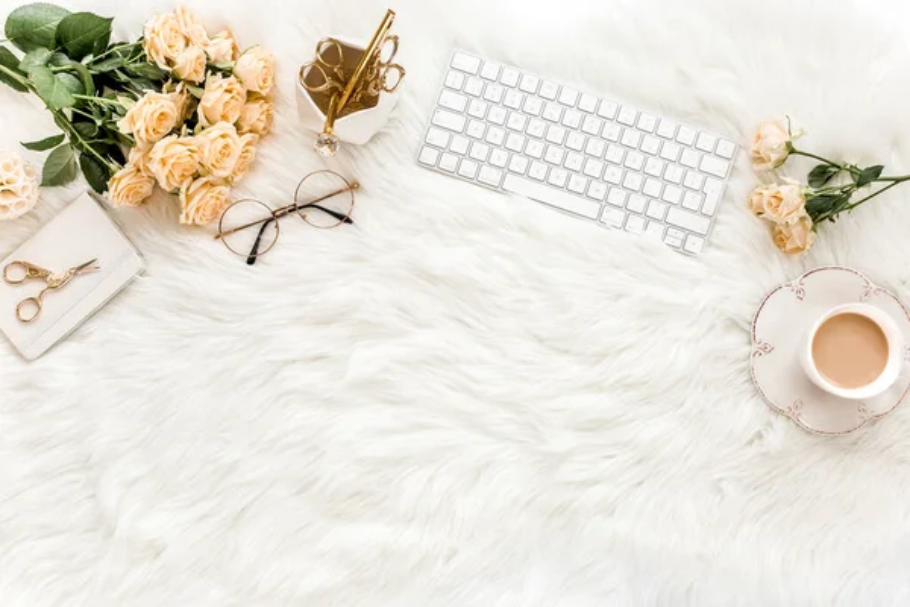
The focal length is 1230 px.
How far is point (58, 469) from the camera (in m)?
1.14
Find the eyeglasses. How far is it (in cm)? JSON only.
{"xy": [269, 217], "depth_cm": 114.3}
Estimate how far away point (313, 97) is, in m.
1.10
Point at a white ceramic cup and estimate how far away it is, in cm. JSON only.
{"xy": [351, 122], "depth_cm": 109.9}
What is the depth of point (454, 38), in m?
1.14
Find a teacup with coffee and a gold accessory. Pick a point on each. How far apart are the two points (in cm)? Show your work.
Teacup with coffee: pixel (854, 351), depth ≈ 110.6 cm
Gold accessory: pixel (355, 82), depth ≈ 107.1 cm
Difference in the image plane ≈ 50.3 cm
Depth difference = 110.6 - 107.1 = 3.5 cm
Total distance = √(difference in the image plane² + depth difference²) = √(50.3² + 3.5²) = 50.4 cm
